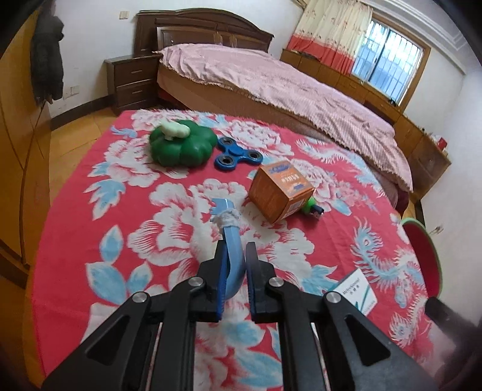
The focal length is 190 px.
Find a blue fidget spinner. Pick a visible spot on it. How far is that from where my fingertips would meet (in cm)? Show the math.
Where the fingertips would meet: at (238, 247), depth ~ 13.1 cm
Blue fidget spinner: at (238, 155), depth ~ 25.0 cm
Forward = object depth - fingertip depth = 25.0 - 13.1 = 11.9 cm
Right of the fingertips ~ -0.1 cm
Down from the fingertips ~ -9.5 cm
Total distance = sqrt(forward**2 + right**2 + down**2) = sqrt(11.9**2 + (-0.1)**2 + (-9.5)**2) = 15.2 cm
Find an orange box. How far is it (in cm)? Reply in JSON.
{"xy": [280, 189], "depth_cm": 16.9}
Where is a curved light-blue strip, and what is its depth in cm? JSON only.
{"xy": [231, 233], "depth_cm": 11.8}
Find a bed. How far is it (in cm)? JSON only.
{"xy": [271, 81], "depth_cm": 90.4}
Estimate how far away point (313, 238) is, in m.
0.196
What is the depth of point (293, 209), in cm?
18.6
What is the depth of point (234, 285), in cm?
10.2
